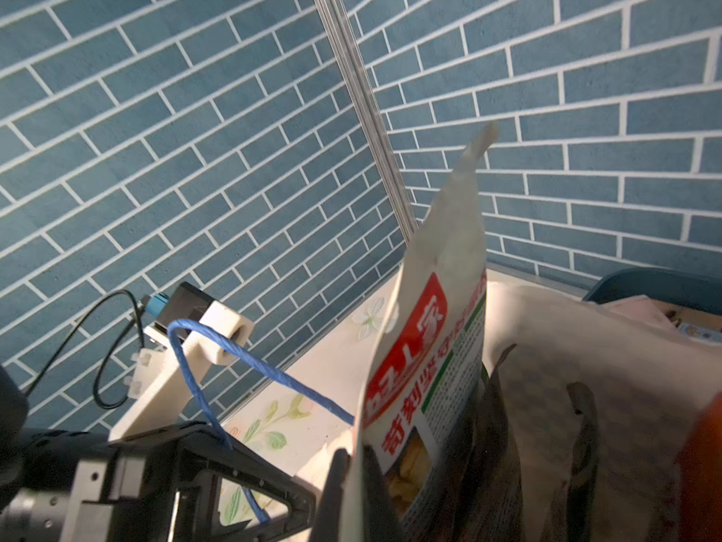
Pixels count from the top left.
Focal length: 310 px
Q1. Between point 308,132 and point 170,313, how far is it?
Options: 31.2 centimeters | 52.4 centimeters
A1. 52.4 centimeters

Q2. For this image, is the camera closer to point 308,132 or not, when compared with point 659,37?
Options: Yes | No
A2. No

Q3. does point 126,162 sit further than 65 centimeters away from the lens
Options: No | Yes
A3. No

